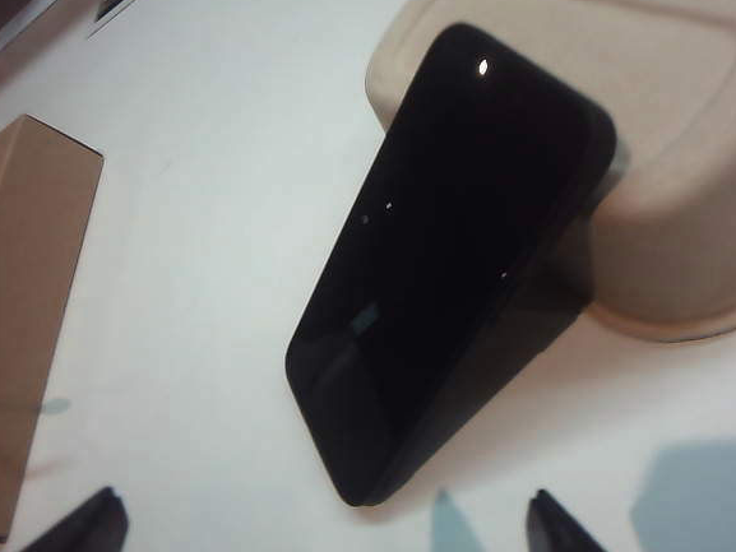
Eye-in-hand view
Q: how far is the spot at (38, 324) from the spot at (356, 389) in real life
A: A string stretched from the spot at (356, 389) to the spot at (38, 324) would measure 304 millimetres.
Q: how far is the spot at (1, 436) from the spot at (295, 485) in real life
A: A string stretched from the spot at (295, 485) to the spot at (1, 436) would measure 243 millimetres.
Q: how far is the spot at (712, 45) from the spot at (404, 459) in real life
A: A string stretched from the spot at (404, 459) to the spot at (712, 45) would measure 157 millimetres.
Q: What depth would a depth sensor at the camera report for the spot at (295, 485)?
A: The camera depth at the spot at (295, 485) is 247 millimetres.
Q: How far from the camera would you say the spot at (38, 324) is?
A: The camera sees the spot at (38, 324) at a depth of 417 millimetres.
Q: Judging by depth only, is the spot at (1, 436) nearer to the viewer than the spot at (356, 389)? True or false?
A: False
